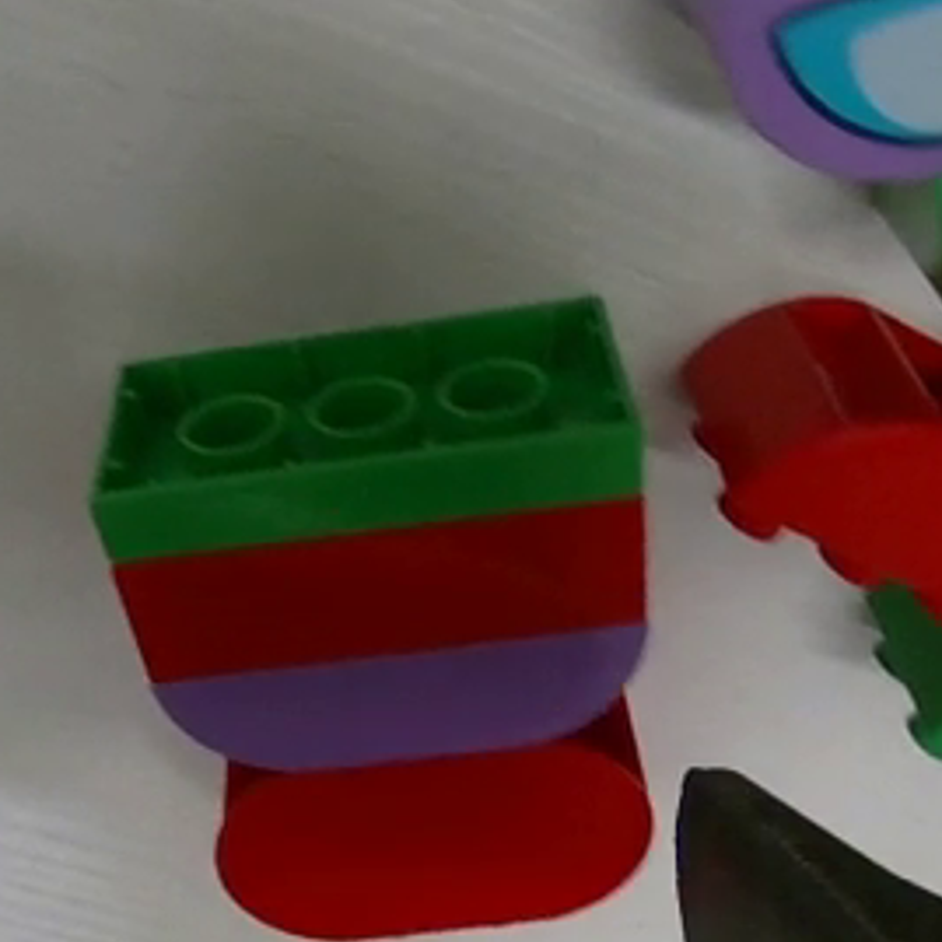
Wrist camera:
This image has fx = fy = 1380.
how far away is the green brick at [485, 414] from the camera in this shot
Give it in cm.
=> ~16.0 cm.
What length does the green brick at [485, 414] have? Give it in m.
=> ~0.062 m.
